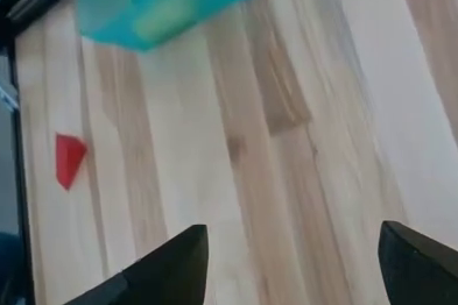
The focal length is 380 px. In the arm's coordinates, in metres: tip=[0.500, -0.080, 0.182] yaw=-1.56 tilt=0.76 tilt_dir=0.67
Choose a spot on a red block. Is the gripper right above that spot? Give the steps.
Red block: pixel (70, 146)
Spot straight below the gripper: (403, 251)
Offset right in the image ≈ -0.348 m
Offset up in the image ≈ 0.121 m
Image right, in the arm's axes = (cos(yaw), sin(yaw)) = (cos(-1.56), sin(-1.56)) = (0.011, -1.000)
Image up, in the arm's axes = (-sin(yaw), cos(yaw)) = (1.000, 0.011)
Move = offset right × image right + offset up × image up = -0.348 × (0.011, -1.000) + 0.121 × (1.000, 0.011) = (0.117, 0.349) m
Target = tip + move = (0.500, -0.080) + (0.117, 0.349) = (0.617, 0.269) m
Length of the move = √(0.117² + 0.349²) = 0.368 m
Lined up (within 0.02 m)? 0.368 ≥ 0.02, so no
